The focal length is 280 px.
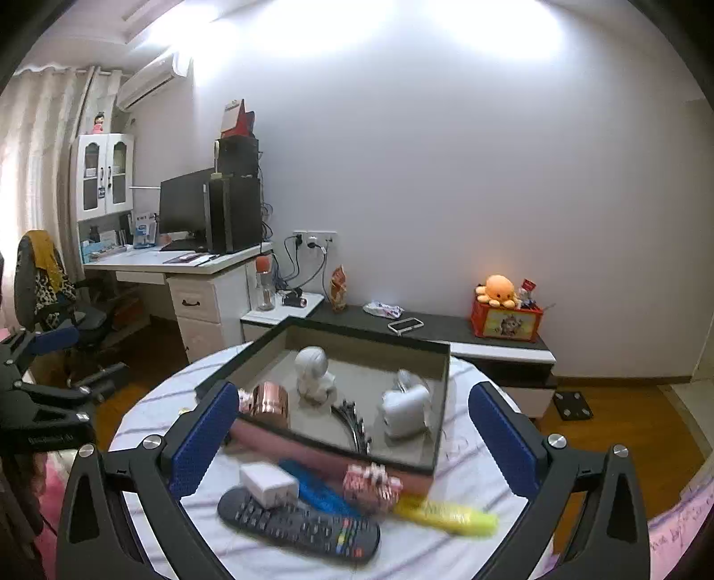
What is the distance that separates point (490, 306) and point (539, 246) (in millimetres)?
456

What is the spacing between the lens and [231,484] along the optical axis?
0.22 metres

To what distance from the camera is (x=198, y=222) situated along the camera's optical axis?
134.8cm

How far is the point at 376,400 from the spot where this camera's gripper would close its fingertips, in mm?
246

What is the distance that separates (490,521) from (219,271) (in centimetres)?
119.1

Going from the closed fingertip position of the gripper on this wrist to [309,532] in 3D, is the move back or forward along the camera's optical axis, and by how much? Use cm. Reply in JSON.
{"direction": "forward", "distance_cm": 4.4}

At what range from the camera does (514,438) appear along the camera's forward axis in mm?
68

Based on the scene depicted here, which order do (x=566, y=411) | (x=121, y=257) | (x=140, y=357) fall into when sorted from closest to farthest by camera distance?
1. (x=566, y=411)
2. (x=121, y=257)
3. (x=140, y=357)

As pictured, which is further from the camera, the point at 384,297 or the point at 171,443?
the point at 384,297

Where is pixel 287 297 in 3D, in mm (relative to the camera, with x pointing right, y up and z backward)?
(-322, 45, -1351)

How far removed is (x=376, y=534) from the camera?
17.1cm

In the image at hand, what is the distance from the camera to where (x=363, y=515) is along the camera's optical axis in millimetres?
197

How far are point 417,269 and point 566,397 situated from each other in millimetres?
1185

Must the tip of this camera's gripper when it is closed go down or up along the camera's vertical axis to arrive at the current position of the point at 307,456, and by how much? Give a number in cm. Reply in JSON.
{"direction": "down", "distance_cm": 11.0}

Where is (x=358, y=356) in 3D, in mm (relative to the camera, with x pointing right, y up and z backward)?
(10, -81, -440)

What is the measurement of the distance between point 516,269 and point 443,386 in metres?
1.16

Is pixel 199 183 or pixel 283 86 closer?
pixel 283 86

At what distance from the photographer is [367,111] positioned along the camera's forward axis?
1.09 m

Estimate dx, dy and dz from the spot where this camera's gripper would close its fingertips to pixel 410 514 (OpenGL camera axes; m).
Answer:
(0.052, -0.151, -0.063)

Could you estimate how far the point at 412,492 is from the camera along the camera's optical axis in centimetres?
21.0

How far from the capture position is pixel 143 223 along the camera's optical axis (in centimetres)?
163.8

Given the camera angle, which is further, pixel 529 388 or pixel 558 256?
pixel 558 256

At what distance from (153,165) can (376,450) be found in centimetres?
231.1

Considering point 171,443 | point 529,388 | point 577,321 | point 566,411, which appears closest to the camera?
point 171,443

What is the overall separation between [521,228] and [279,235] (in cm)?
126.6

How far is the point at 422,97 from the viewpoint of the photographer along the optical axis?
1.00 m

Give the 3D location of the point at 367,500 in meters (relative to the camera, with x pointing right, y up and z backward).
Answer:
(0.013, -0.167, -0.194)
